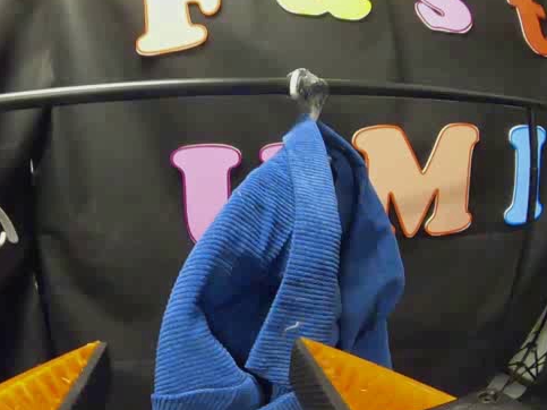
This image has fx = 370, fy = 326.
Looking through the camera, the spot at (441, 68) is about 760mm away.
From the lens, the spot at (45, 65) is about 623mm away.
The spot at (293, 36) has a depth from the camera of 705mm.
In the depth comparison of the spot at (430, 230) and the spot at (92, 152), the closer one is the spot at (92, 152).
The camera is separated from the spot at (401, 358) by 808mm.
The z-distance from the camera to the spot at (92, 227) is 713mm.
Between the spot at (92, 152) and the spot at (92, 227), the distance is 187mm.
